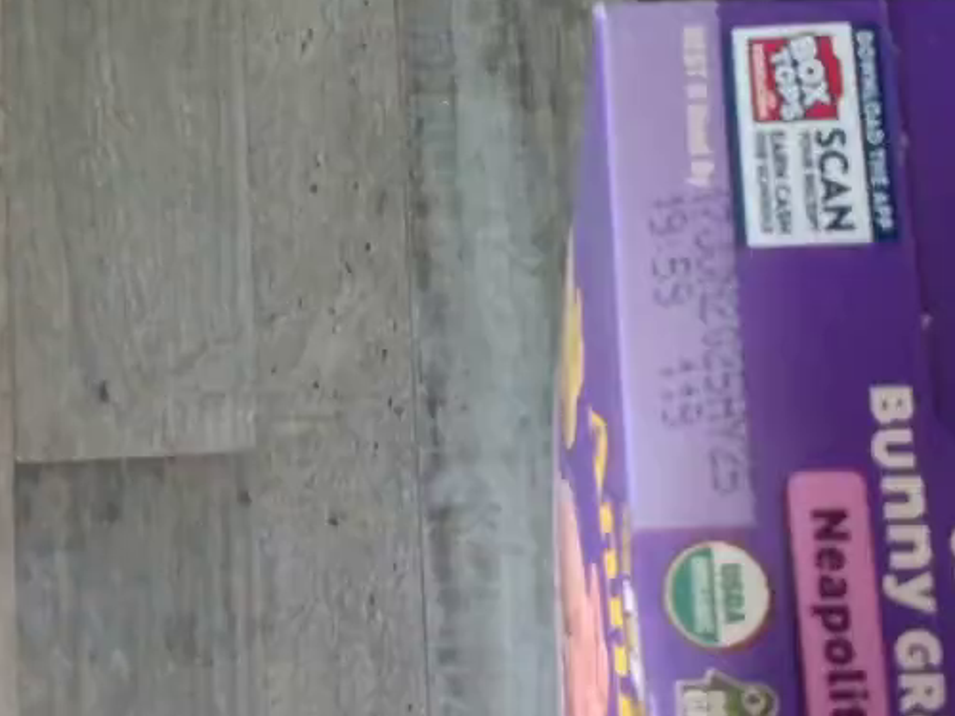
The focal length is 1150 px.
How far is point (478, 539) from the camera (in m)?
0.410
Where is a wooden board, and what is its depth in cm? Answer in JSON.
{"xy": [132, 327], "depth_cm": 41.3}
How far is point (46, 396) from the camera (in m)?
0.412
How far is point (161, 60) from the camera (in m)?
0.420
